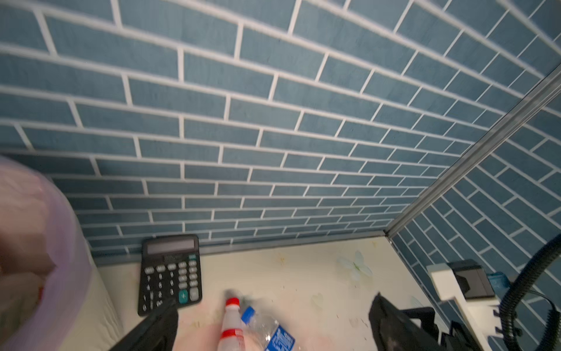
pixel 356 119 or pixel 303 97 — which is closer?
pixel 303 97

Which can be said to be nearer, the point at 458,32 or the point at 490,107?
the point at 458,32

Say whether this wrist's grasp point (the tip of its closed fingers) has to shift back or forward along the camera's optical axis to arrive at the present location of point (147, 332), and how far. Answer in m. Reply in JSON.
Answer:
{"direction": "back", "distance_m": 0.023}

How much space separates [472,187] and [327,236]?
44.6 cm

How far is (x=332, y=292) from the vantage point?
1.783ft

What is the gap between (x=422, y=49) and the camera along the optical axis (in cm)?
31.8

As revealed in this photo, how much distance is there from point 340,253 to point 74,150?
26.36 inches

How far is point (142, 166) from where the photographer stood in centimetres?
33.1

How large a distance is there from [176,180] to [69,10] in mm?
228

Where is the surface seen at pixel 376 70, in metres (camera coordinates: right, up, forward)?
(0.170, 0.185, 0.322)

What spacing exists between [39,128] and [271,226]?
1.529 feet

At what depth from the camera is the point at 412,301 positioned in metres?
0.602

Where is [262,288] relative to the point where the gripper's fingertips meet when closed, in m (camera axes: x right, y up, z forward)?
(-0.025, -0.177, 0.401)

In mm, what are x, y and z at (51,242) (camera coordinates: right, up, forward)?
(-185, -39, 164)

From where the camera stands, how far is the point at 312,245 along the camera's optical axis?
0.631 meters

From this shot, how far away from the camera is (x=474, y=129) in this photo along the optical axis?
51.0cm

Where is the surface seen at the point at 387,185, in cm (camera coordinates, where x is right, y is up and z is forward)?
(34.2, 1.6, 58.6)

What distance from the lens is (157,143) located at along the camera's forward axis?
0.310 meters

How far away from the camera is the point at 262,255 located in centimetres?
55.6

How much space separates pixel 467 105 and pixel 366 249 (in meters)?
0.460

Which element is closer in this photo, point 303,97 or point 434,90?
point 303,97

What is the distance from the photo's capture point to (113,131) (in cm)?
28.1

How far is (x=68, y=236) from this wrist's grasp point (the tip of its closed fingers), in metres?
0.192

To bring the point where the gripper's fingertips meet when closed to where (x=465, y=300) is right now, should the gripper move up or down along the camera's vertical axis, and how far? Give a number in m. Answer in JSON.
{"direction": "down", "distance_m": 0.057}

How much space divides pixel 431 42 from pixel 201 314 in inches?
24.77

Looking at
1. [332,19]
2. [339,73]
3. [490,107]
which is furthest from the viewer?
[490,107]

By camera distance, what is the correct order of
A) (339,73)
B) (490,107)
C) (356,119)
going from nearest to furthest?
(339,73) → (356,119) → (490,107)
